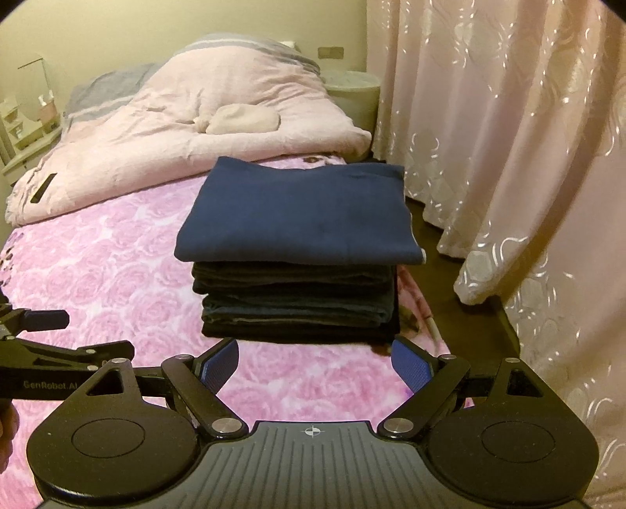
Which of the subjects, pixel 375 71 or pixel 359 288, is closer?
pixel 359 288

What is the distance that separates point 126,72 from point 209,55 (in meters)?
0.654

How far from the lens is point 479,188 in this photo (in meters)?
1.003

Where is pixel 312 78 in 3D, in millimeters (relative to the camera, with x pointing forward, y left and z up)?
(988, 16, 769)

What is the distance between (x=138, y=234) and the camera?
0.754m

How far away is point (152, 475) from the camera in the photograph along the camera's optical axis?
3.7 centimetres

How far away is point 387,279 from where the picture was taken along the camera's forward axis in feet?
1.392

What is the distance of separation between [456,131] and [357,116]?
0.585m

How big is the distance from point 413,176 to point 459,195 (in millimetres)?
375

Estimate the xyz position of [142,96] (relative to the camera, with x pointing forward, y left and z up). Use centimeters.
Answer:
(91.4, 74.2, 74.3)

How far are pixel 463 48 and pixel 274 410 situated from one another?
1.359 metres

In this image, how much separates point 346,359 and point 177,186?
803 mm

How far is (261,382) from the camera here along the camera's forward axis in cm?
50.1

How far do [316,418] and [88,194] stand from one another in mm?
1014

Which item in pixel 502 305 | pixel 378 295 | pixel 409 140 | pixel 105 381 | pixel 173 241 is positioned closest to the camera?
pixel 105 381

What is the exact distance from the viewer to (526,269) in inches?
32.91

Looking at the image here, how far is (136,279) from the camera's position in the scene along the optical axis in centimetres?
65.4

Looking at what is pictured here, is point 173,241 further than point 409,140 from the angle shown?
No

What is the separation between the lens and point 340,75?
139.4 centimetres

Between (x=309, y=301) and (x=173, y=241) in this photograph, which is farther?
(x=173, y=241)

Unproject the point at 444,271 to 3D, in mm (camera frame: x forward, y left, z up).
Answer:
(1230, -582, -4)

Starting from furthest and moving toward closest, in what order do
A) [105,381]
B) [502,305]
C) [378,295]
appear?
[502,305], [378,295], [105,381]

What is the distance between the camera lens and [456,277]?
1.205 meters
